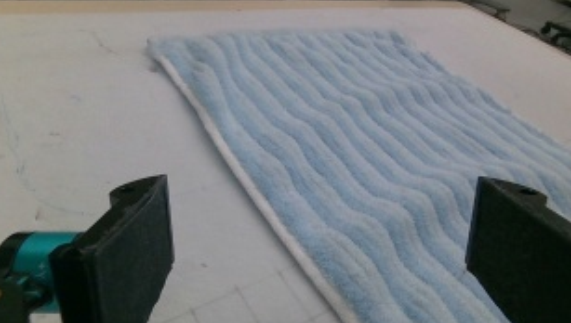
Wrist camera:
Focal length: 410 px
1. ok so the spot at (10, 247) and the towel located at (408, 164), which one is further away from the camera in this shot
The towel located at (408, 164).
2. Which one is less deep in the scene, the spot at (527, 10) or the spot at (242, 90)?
The spot at (242, 90).
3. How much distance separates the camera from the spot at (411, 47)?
0.414 metres.
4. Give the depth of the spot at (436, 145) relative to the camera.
0.279 metres.
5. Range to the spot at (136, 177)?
0.192 metres.
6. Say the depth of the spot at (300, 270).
0.171 metres.
